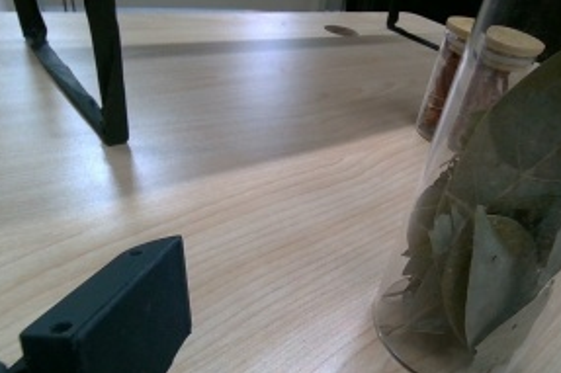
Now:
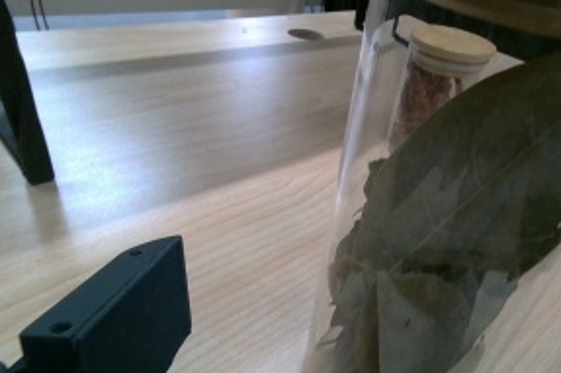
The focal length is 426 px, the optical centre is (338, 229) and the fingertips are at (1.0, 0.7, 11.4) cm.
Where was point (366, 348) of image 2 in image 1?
[455, 280]
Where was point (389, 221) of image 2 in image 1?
[481, 168]
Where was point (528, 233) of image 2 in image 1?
out of view
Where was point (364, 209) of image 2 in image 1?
[456, 159]
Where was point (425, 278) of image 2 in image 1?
[508, 221]
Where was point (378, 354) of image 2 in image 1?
[467, 285]
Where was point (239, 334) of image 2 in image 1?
[311, 284]
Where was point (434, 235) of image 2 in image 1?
[522, 180]
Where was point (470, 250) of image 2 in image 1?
[553, 195]
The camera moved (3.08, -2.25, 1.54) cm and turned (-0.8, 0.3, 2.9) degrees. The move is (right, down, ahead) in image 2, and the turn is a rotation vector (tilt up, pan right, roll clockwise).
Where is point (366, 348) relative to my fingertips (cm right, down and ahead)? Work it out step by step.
Same point in image 1: (455, 280)
Lens distortion: small
With the camera's turn undone = (455, 280) rotated by (0.8, -0.3, -2.9) degrees = (455, 268)
Disparity in x = 455 - 366 = 89 px
Pixels from centre = 455 - 338 = 117 px
Depth = (focal length * move right - pixels from centre * move ahead) / disparity = (426 * 3.08 - 117 * 1.54) / 89 = (1312.08 - 180.18) / 89 = 1131.9 / 89 = 12.7 cm
Right of the camera = (x - centre x) * depth / focal length = (366 - 338) * 12.7 / 426 = 0.8 cm
Down from the camera = (y - centre y) * depth / focal length = (348 - 229) * 12.7 / 426 = 3.5 cm
Offset = (right, down, depth) - fingertips = (0.8, 3.5, 12.7) - (1.0, 0.7, 11.4) = (-0.2, 2.8, 1.3) cm
Would the fingertips close on that exact spot? no
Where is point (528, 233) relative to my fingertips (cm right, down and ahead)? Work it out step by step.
Same point in image 1: out of view, so can't triangulate
Depth by eye ~ 9.4 cm
Right of the camera = (x - centre x) * depth / focal length = (528 - 338) * 9.4 / 426 = 4.2 cm
Down from the camera = (y - centre y) * depth / focal length = (233 - 229) * 9.4 / 426 = 0.1 cm
Offset = (right, down, depth) - fingertips = (4.2, 0.1, 9.4) - (1.0, 0.7, 11.4) = (3.2, -0.6, -2.0) cm
Would the fingertips close on that exact spot? maybe
